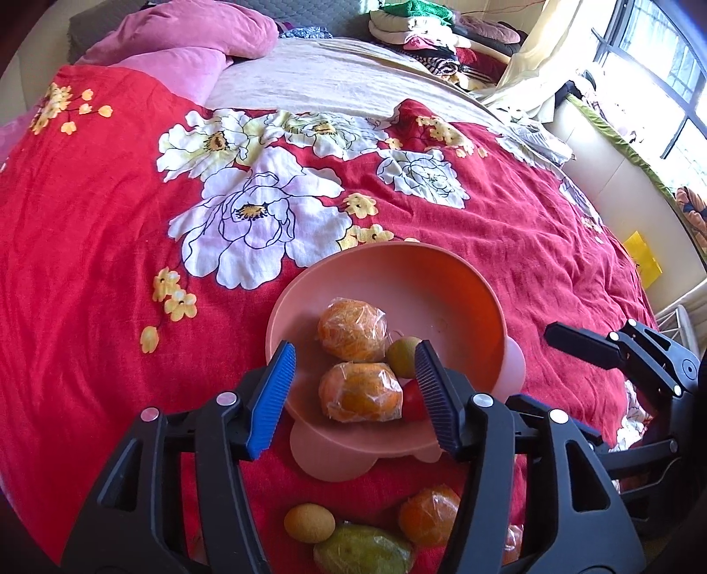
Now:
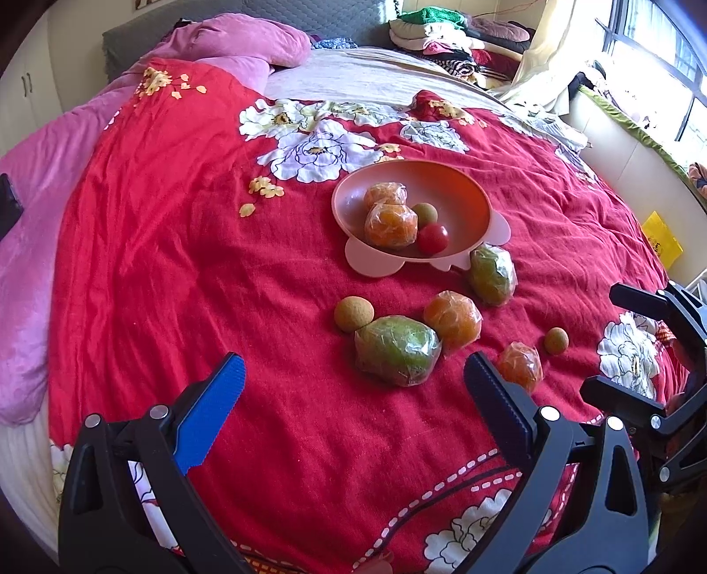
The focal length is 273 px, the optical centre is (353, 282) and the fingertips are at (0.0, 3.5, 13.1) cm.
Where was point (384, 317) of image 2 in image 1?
[348, 533]
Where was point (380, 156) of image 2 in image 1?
[346, 228]
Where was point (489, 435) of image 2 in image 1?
out of view
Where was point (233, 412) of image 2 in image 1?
out of view
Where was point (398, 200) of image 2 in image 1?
[372, 345]
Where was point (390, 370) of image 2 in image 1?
out of view
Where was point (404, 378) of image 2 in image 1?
out of view
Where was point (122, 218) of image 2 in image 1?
[18, 335]
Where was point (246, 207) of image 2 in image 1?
[148, 333]
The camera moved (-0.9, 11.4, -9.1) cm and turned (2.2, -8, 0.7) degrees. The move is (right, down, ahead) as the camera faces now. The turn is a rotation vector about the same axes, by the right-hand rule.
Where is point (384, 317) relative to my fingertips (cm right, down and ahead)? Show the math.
In image 1: (348, 533)
Lens distortion: too large to triangulate
Depth ≈ 18.1 cm
Right of the camera = (x - centre x) × depth / focal length = (384 - 353) × 18.1 / 273 = 2.1 cm
Down from the camera = (y - centre y) × depth / focal length = (317 - 282) × 18.1 / 273 = 2.3 cm
Offset = (right, down, depth) - fingertips = (2.1, 2.3, 18.1) - (0.0, 3.5, 13.1) = (2.1, -1.2, 5.0) cm
Is that point where the fingertips would close? no
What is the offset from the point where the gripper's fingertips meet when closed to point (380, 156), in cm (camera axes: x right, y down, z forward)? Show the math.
In image 1: (346, 228)
Lens distortion: too large to triangulate
Depth ≈ 29.5 cm
Right of the camera ≈ 3.2 cm
Down from the camera ≈ -14.7 cm
Offset = (right, down, depth) - fingertips = (3.2, -14.7, 29.5) - (0.0, 3.5, 13.1) = (3.2, -18.2, 16.4) cm
Is that point where the fingertips would close? no
